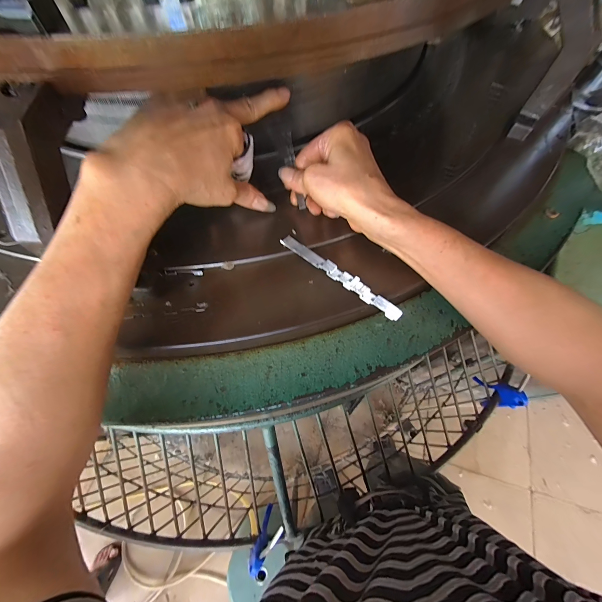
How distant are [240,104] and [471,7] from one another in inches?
10.62

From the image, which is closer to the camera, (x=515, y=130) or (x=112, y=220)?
(x=112, y=220)

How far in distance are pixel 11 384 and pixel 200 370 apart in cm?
13.3

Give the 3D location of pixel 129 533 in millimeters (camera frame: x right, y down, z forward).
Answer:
(-337, 456, 529)

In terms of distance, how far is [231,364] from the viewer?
26.9 centimetres

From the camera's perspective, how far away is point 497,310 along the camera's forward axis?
0.793ft

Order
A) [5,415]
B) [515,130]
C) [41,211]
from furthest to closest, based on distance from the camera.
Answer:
[515,130] → [41,211] → [5,415]

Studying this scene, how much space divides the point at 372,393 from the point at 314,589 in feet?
4.415

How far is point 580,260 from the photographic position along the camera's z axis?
0.445 meters

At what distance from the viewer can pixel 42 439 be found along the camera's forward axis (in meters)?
0.164

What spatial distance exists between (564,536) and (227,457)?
1596 millimetres

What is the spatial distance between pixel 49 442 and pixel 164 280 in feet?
0.494

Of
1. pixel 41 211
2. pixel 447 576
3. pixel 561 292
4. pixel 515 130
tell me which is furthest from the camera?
pixel 515 130

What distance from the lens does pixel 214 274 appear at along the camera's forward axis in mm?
278

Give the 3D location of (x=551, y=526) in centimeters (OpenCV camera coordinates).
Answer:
(116.9, 105.2, 126.0)

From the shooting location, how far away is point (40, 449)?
0.538 feet

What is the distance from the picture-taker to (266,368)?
267 millimetres

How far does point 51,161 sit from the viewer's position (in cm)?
17.8

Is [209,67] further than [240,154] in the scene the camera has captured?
No

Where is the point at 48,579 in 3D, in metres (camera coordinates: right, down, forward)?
(-0.146, 0.161, 0.156)

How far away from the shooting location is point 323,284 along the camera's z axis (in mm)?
275

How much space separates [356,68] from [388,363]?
1.129 feet

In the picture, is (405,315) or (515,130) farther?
(515,130)
